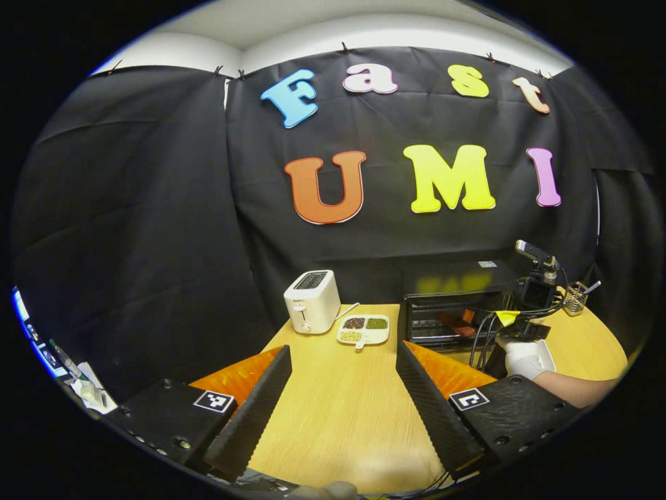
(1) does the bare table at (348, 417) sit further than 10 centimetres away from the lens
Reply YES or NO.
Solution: YES
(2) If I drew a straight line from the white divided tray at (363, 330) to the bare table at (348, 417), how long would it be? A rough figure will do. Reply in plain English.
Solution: A string stretched from the white divided tray at (363, 330) to the bare table at (348, 417) would measure 32 centimetres.
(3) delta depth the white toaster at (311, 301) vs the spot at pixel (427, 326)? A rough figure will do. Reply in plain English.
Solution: How much farther the white toaster at (311, 301) is than the spot at pixel (427, 326) from the camera: 8 centimetres.
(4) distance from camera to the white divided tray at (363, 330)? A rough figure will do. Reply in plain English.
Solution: The image puts the white divided tray at (363, 330) at a depth of 61 centimetres.
